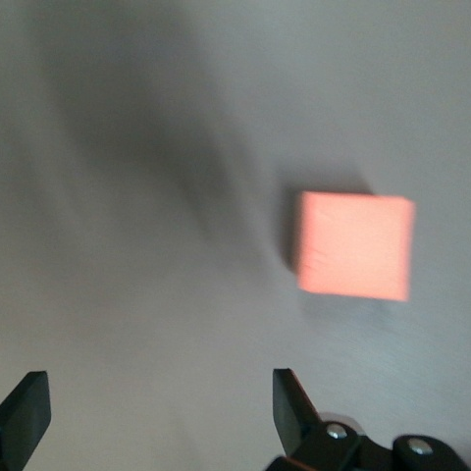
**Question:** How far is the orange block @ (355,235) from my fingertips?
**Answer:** around 15.0 centimetres

